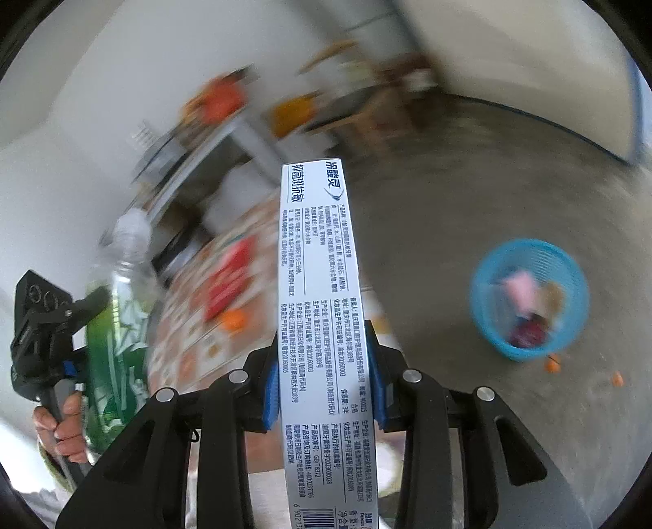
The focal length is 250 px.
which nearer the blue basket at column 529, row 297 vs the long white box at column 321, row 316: the long white box
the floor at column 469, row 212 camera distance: 80.0 centimeters
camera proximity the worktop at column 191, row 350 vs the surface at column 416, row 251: the worktop at column 191, row 350
